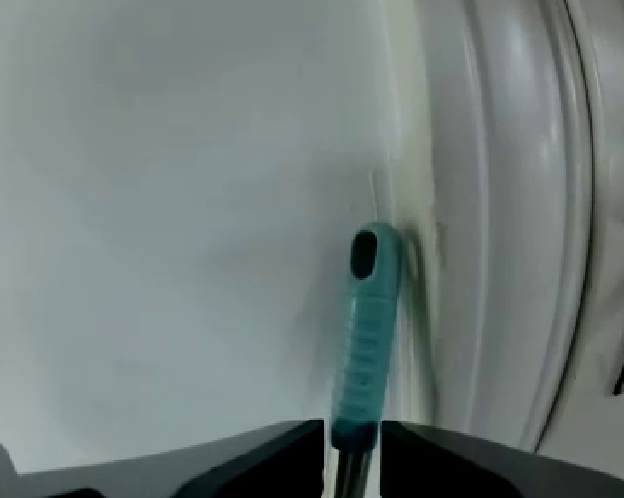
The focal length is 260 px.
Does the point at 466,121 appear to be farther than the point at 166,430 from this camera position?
No

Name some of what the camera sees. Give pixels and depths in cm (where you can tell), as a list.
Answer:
- white wall (138, 190): 12.5 cm
- mop handle (367, 326)

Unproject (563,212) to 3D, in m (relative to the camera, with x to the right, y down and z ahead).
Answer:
(0.110, -0.021, 0.083)

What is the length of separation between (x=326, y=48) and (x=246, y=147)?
5.7 cm

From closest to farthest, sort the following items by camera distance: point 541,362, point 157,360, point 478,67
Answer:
point 478,67 < point 541,362 < point 157,360

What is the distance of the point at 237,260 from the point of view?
12.3 cm

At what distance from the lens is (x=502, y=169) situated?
0.08 meters

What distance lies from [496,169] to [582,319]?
0.11 metres

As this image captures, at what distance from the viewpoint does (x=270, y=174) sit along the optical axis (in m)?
0.12

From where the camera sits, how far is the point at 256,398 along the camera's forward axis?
13.1 cm

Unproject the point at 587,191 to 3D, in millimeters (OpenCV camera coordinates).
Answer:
(129, -33, 82)

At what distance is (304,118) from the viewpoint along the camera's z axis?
109mm

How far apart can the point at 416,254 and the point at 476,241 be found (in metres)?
0.03

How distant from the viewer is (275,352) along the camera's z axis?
0.13 m

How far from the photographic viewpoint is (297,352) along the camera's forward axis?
12.5cm

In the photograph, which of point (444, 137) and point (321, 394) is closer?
point (444, 137)

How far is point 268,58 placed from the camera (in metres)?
0.11

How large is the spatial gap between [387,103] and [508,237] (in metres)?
0.08
